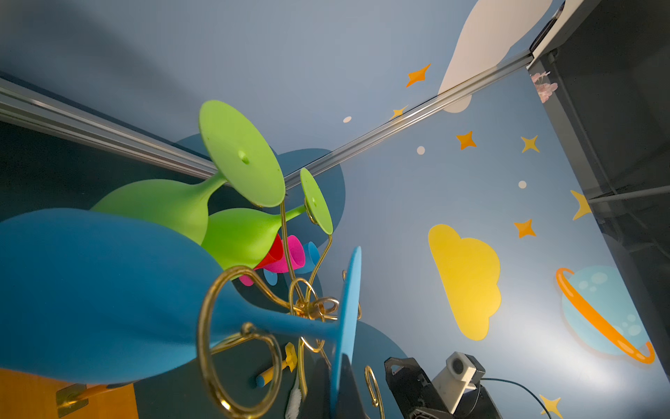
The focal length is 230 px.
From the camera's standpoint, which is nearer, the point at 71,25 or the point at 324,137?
the point at 71,25

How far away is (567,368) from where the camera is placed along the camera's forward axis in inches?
26.60

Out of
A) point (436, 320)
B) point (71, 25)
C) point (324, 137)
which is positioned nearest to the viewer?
point (71, 25)

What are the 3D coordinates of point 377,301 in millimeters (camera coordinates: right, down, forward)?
(163, 221, 813)

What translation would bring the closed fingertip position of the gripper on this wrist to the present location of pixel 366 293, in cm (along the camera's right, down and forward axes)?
(12.8, 14.5, 72.8)

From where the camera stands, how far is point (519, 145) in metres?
0.691

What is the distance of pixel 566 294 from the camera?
67.1 cm

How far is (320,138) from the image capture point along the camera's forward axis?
0.697m

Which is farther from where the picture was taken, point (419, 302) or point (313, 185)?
point (419, 302)

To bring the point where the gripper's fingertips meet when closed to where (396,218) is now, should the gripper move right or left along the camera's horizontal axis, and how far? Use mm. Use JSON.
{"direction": "right", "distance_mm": 225}

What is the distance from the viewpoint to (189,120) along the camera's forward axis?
0.437 m

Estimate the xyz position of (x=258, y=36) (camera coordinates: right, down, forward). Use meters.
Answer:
(-0.102, -0.260, 0.333)

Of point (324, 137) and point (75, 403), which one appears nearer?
point (75, 403)

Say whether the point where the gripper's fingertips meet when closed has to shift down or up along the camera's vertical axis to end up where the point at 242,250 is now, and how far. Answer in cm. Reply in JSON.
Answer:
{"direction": "up", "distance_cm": 3.4}

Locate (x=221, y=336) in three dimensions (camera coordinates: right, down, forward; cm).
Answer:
(-4.0, 3.6, 8.8)

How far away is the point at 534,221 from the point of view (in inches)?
27.05

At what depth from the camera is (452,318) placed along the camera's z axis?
29.59 inches

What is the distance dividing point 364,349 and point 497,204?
2.016ft

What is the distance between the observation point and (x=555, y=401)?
26.99 inches

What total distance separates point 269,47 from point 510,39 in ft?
2.000

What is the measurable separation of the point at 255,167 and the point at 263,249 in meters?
0.120

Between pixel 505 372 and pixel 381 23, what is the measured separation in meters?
0.909

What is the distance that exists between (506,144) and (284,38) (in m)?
0.688

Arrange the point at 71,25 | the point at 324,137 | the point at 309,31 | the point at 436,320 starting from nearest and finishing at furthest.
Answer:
the point at 71,25 < the point at 309,31 < the point at 324,137 < the point at 436,320

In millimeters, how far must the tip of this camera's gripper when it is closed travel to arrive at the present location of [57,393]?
349

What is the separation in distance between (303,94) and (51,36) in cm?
34.4

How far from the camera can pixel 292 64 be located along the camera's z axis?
0.401m
